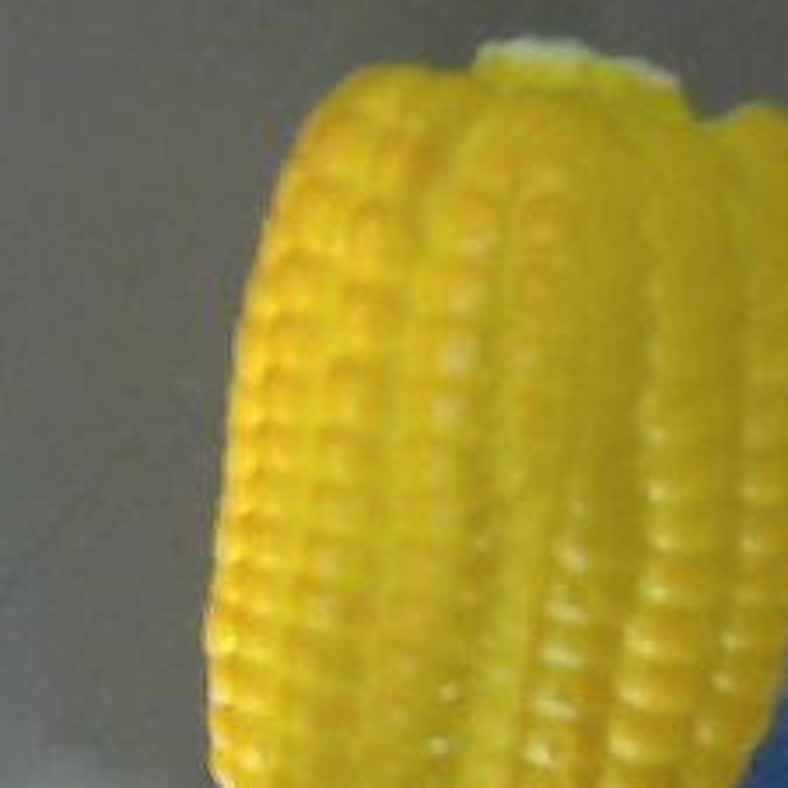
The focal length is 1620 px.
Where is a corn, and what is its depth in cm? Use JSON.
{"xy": [544, 330], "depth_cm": 12.3}
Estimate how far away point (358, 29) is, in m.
0.17
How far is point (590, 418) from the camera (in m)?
0.12
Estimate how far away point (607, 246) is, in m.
0.12
